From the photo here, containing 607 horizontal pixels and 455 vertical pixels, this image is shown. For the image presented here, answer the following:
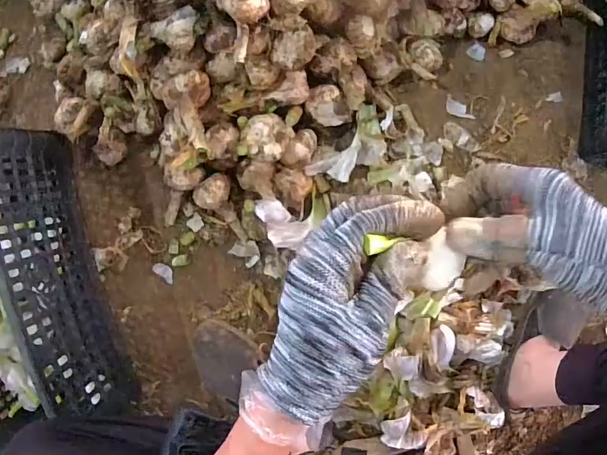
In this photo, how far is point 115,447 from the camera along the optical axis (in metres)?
0.320

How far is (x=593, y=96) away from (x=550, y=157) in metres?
0.120

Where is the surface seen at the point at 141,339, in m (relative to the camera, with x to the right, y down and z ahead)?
(-0.261, 0.165, 0.660)

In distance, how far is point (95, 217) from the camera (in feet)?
2.162

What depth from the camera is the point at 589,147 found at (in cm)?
55.4

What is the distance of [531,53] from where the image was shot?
1.884 feet

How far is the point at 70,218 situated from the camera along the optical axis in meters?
0.645

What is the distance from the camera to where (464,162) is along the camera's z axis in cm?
59.2

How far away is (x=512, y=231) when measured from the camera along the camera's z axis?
22.4 cm

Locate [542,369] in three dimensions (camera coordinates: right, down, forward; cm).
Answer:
(30.8, 18.3, 50.3)

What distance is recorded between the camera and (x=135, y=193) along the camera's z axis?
0.666 meters

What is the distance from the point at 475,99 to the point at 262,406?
525 mm

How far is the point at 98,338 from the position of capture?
620mm

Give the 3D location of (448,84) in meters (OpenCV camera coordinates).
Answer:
(0.196, -0.208, 0.595)
